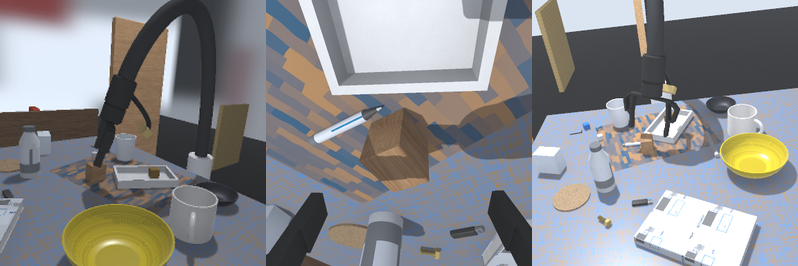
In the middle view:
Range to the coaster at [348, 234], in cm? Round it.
Looks like 35 cm.
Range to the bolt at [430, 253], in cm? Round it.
Looks like 36 cm.
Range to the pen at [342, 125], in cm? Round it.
Looks like 18 cm.
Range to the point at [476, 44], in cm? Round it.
Looks like 12 cm.
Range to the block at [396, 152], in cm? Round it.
Looks like 13 cm.
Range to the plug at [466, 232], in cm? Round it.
Looks like 30 cm.
